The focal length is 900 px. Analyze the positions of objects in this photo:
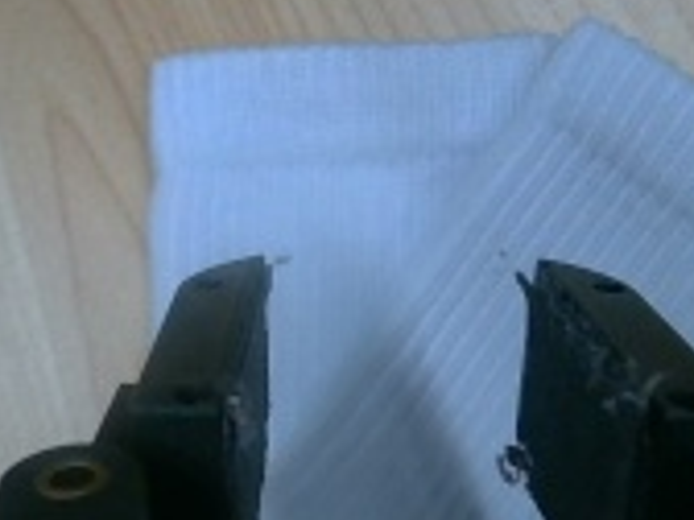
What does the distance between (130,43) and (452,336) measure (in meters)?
0.08

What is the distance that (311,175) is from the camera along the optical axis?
0.15m

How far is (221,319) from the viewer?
0.290 ft

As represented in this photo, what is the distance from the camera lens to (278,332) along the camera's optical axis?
0.483 ft

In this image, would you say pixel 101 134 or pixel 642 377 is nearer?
pixel 642 377

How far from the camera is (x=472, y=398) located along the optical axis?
13.4 cm

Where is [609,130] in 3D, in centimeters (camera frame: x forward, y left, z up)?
(15.6, -4.4, 2.2)

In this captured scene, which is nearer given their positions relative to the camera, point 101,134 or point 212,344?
point 212,344

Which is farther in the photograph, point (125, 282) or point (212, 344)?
point (125, 282)

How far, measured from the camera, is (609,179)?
0.15m

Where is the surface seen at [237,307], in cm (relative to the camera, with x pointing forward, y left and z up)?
(9.1, 1.1, -0.5)

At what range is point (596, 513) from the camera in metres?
0.08

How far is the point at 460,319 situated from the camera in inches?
5.56

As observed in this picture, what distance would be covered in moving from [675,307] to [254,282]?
8.2 centimetres

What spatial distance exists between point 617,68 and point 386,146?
0.137 feet

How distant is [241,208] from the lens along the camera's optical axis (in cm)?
15.4

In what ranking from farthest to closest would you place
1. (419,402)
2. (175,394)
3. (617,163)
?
(617,163), (419,402), (175,394)

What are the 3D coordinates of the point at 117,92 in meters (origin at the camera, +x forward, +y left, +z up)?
(0.163, 0.042, 0.030)

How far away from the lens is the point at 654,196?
0.505 ft

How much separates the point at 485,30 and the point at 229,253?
0.06 m

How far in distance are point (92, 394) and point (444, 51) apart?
0.276ft

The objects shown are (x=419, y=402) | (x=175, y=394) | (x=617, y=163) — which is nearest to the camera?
(x=175, y=394)

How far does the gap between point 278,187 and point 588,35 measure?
2.37 inches
